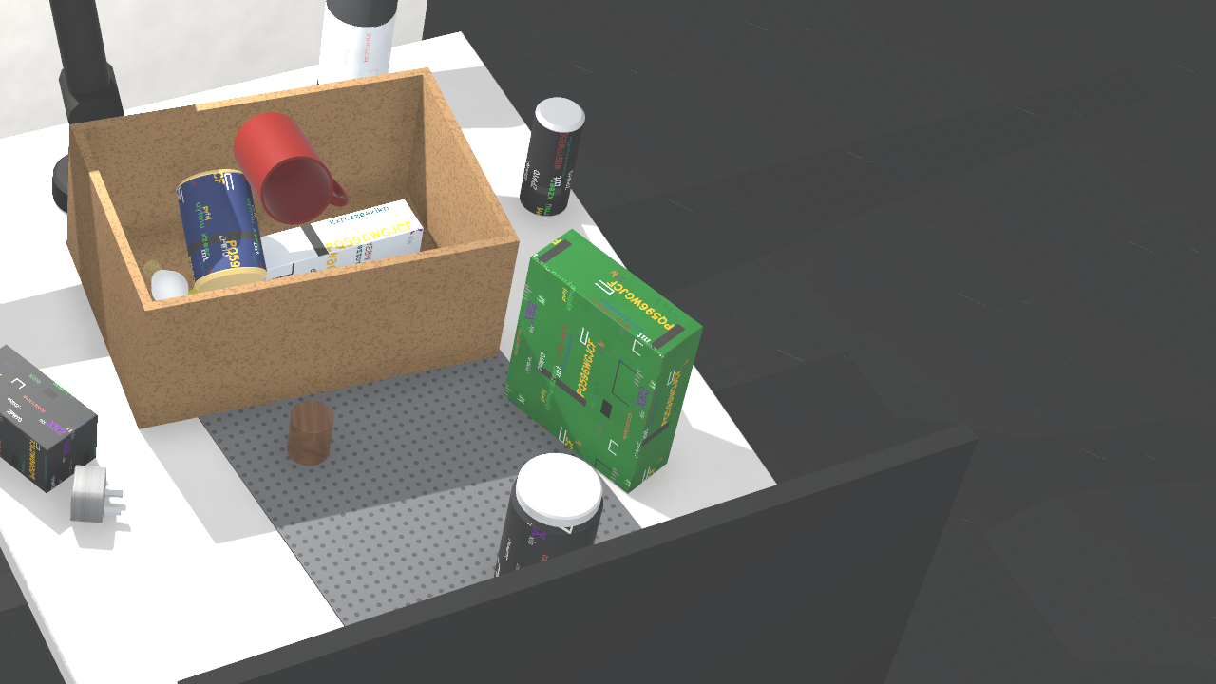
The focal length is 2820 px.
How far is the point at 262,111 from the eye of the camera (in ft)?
9.392

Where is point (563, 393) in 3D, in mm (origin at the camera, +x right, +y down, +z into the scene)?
(-44, 51, 2786)

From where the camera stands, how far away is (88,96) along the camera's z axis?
2822 mm

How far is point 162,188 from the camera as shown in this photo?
2.888 metres

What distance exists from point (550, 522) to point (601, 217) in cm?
167.4

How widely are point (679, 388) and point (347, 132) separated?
1.560 feet

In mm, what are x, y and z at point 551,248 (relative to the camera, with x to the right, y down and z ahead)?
(-55, -91, 2724)

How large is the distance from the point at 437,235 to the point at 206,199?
0.279 metres

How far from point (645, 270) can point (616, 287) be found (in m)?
1.449

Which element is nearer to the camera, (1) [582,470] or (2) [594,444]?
(1) [582,470]

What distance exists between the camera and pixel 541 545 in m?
2.594

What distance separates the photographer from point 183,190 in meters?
2.814

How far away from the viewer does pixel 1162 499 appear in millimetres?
4000

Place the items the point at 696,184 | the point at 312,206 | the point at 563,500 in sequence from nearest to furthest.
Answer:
the point at 563,500 < the point at 312,206 < the point at 696,184

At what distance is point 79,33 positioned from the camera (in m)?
2.765

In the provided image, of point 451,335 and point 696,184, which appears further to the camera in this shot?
point 696,184

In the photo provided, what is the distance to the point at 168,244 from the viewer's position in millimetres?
2926
